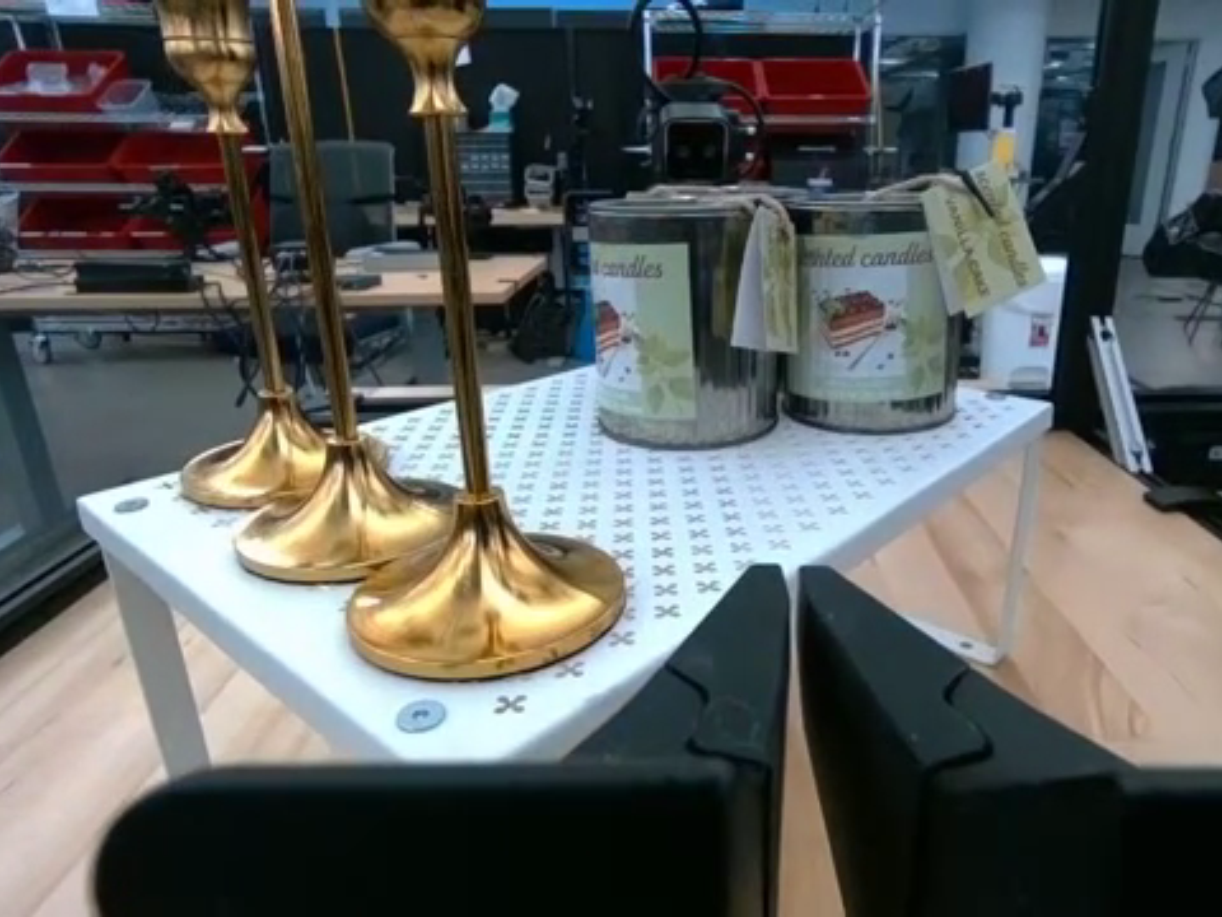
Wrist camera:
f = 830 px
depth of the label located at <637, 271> Around 29.9 cm.
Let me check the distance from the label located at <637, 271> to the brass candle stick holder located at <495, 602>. Around 15.4 cm.
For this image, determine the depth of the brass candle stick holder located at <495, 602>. Around 18.4 cm.
